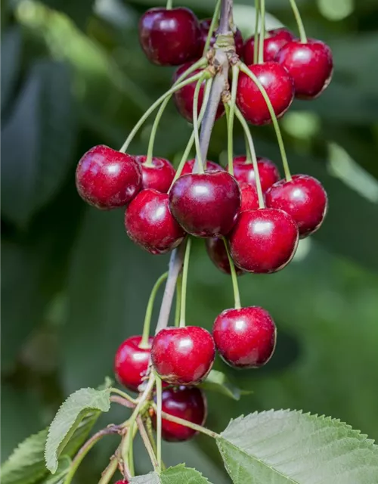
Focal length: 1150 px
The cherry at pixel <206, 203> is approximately 2.3 cm in width.
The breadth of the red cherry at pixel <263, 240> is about 2.4 cm.
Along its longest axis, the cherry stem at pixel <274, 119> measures 4.5 cm.
